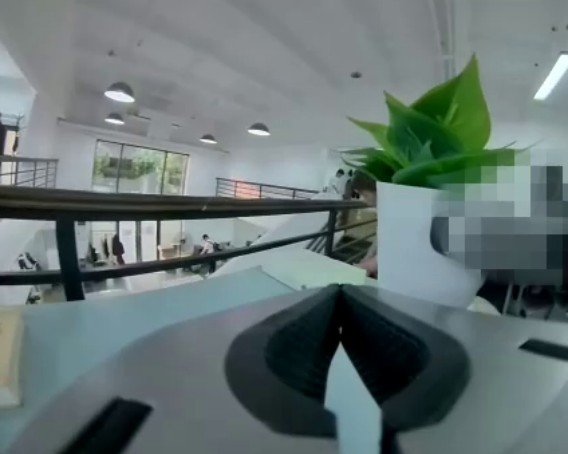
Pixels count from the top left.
Question: What is the range offset of the spot at pixel (168, 72) behind the spot at pixel (379, 32)? Use a full sentence.
Answer: The difference in camera distance, the spot at pixel (168, 72) minus the spot at pixel (379, 32), is 2.13 meters.

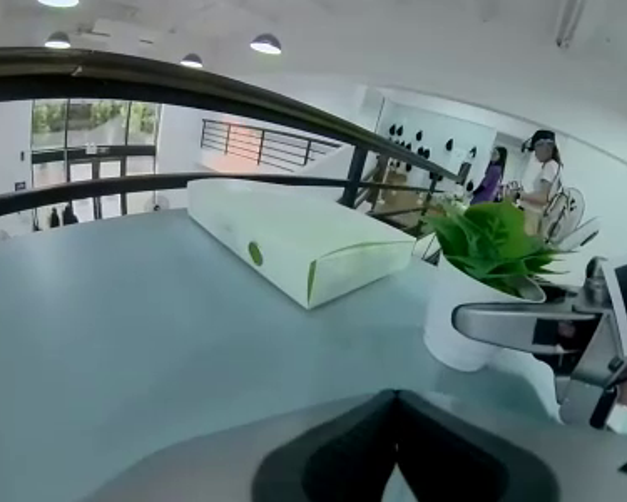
Question: What is the range offset of the spot at pixel (435, 119) behind the plant located at (490, 243)? Use a full sentence.
Answer: The difference in camera distance, the spot at pixel (435, 119) minus the plant located at (490, 243), is 4.73 meters.

